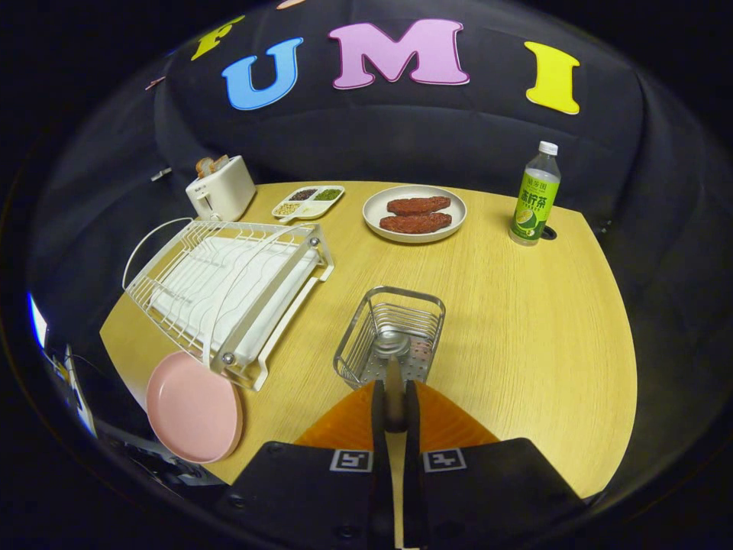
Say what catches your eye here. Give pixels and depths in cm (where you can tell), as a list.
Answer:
- green drink bottle (535,198): 30.7 cm
- white toaster (221,191): 51.3 cm
- wooden table (537,321): 27.0 cm
- divided tray (308,202): 55.1 cm
- spoon (392,359)
- wire basket (361,336)

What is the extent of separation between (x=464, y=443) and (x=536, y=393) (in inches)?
8.55

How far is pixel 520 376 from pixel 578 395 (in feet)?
0.295

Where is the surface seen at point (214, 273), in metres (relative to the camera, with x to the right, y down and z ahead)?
(-0.297, -0.006, 0.425)

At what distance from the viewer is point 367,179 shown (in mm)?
692

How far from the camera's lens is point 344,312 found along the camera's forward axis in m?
0.331

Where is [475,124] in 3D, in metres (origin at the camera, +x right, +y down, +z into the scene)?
(0.254, -0.438, 0.474)

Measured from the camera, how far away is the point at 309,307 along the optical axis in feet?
1.135

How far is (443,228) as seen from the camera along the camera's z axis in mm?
422

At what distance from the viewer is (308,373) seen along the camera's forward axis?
0.270m

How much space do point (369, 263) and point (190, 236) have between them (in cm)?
46.7

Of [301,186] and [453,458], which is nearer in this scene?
[453,458]

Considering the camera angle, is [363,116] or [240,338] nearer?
[240,338]

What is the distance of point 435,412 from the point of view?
96mm

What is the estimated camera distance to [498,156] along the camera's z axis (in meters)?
0.520

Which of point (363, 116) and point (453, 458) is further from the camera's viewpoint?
point (363, 116)

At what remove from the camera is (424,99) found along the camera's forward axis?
0.458 metres

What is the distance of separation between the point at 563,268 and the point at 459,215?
221 millimetres
